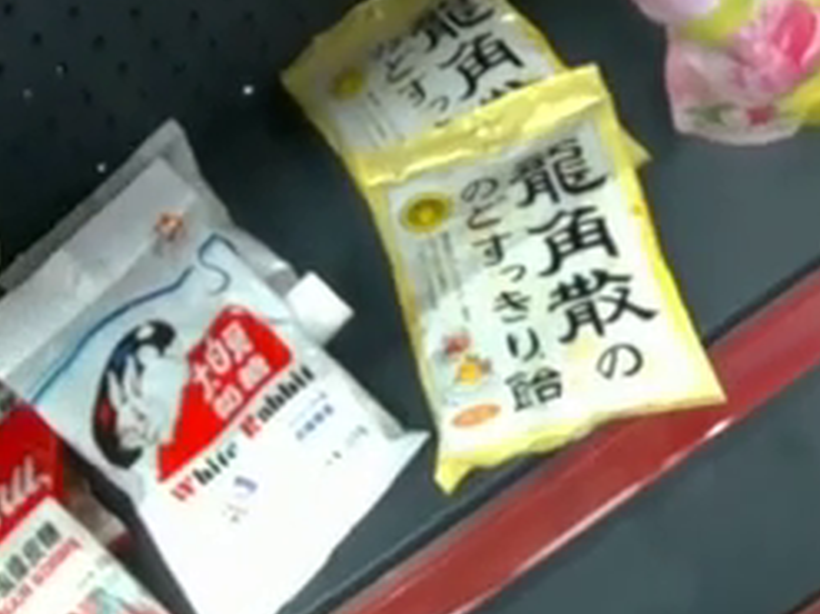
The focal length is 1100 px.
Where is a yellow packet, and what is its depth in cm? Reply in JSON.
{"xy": [559, 350], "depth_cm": 49.6}
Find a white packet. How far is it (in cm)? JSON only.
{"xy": [147, 343], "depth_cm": 54.3}
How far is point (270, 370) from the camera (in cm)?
52.3
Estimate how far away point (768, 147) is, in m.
0.534
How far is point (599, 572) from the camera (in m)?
0.848
